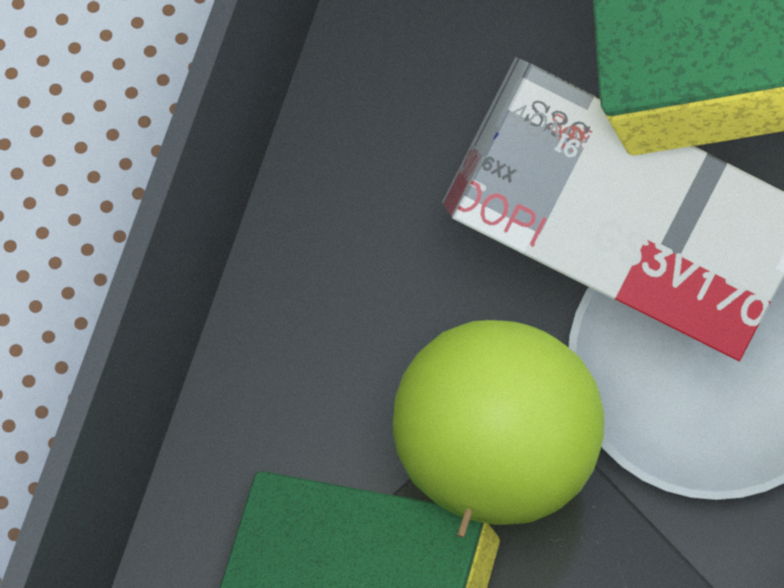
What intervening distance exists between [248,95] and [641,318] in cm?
18.3

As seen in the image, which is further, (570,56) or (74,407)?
(570,56)

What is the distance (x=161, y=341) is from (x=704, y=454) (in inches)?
8.73

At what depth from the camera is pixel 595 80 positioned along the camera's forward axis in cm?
122.3

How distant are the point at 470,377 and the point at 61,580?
16.2 cm

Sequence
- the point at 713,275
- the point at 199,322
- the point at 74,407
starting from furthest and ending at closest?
the point at 199,322 → the point at 713,275 → the point at 74,407

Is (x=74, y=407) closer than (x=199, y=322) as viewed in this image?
Yes

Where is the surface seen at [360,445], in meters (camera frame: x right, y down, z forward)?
(-0.013, 0.060, 1.174)

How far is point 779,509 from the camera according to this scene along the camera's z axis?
116.5cm

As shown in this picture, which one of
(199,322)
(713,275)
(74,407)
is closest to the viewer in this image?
(74,407)

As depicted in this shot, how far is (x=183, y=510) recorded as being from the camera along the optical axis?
1167mm

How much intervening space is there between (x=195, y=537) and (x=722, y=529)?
0.675 feet

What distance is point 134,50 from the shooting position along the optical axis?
48.50 inches

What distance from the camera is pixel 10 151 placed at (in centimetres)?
121.8

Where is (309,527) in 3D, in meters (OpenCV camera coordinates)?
(-0.031, 0.089, 1.126)

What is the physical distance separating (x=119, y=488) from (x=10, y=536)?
78mm

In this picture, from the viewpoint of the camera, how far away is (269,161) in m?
1.213

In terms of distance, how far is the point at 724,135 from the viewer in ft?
3.520

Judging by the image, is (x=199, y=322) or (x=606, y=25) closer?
(x=606, y=25)

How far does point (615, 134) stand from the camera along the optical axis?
1088mm

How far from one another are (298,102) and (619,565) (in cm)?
23.4

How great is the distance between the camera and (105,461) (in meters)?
1.065

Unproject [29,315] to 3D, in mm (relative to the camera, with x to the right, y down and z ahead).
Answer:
(-146, 8, 1196)
